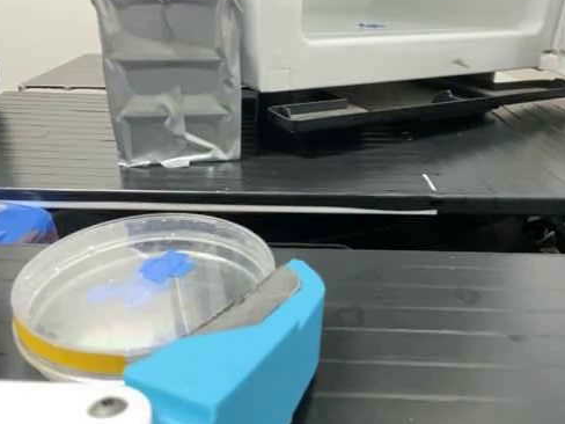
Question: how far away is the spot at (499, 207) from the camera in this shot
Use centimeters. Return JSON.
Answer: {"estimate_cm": 31.0}

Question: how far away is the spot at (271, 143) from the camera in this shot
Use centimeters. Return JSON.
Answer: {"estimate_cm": 39.6}

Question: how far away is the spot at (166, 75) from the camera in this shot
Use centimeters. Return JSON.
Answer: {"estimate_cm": 33.3}

